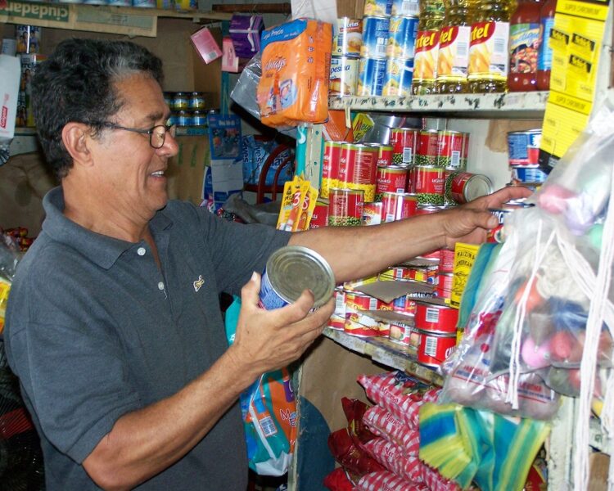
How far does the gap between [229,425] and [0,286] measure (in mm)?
1519

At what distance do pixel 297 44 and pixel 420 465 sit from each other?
1.36 m

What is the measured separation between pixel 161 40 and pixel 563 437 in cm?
410

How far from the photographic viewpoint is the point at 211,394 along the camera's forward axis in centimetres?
145

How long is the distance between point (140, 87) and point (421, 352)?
102 centimetres

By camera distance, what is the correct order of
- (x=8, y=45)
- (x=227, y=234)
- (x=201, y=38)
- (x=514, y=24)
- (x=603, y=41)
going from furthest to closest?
1. (x=201, y=38)
2. (x=8, y=45)
3. (x=227, y=234)
4. (x=514, y=24)
5. (x=603, y=41)

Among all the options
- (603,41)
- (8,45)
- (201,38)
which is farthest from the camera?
(201,38)

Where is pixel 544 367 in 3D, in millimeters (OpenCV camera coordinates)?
(442, 228, 1216)

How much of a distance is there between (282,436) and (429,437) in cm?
93

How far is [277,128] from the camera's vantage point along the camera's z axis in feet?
7.85

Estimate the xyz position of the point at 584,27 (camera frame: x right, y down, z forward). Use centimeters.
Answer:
(53, -42, 125)

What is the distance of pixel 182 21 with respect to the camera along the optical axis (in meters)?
4.63

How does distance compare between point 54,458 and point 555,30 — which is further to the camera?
point 54,458

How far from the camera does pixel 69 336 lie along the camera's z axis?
1475 millimetres

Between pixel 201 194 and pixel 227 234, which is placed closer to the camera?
pixel 227 234

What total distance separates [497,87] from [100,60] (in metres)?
1.02

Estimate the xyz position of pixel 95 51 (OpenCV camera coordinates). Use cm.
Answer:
(-56, -51, 173)

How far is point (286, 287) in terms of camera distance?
4.62 feet

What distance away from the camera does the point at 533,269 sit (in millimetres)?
1214

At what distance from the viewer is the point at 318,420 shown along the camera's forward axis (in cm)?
226

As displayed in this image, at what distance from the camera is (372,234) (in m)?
1.90

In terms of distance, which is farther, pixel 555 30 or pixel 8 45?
pixel 8 45

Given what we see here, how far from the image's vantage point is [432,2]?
68.4 inches
